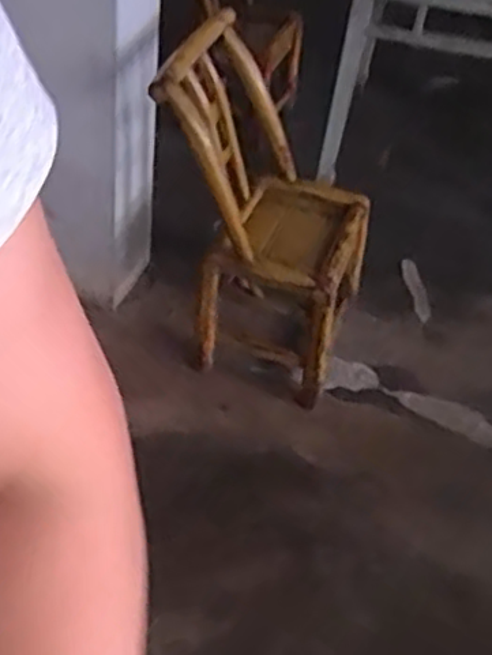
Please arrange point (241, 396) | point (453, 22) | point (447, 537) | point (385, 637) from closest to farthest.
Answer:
point (385, 637) → point (447, 537) → point (241, 396) → point (453, 22)

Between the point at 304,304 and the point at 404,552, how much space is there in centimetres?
49.9

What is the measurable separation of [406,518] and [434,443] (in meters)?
0.229

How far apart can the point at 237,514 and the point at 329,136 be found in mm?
1374

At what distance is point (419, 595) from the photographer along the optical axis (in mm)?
1526

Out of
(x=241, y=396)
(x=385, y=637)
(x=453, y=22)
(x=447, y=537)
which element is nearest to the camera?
(x=385, y=637)

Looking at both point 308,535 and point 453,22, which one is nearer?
point 308,535

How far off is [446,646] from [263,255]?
807 millimetres

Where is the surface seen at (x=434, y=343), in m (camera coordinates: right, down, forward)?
(0.443, 0.038, 2.019)

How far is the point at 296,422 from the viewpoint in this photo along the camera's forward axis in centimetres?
177.4

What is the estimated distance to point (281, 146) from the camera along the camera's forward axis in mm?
1798

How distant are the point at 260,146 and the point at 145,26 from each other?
15.60 inches

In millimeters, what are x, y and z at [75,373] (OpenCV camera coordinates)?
(-66, 18, 325)

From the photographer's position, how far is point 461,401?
1895 millimetres

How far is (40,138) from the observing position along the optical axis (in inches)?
10.51

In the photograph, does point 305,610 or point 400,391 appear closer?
point 305,610

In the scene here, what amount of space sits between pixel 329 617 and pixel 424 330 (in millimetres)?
816

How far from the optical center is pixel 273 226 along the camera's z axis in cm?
180.9

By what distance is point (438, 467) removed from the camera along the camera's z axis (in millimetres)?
1779

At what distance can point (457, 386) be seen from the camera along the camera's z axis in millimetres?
1933

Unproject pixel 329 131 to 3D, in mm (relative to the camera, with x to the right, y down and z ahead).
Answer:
(252, -596, 2565)

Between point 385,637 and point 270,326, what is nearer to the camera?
point 385,637

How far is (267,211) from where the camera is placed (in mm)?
1830
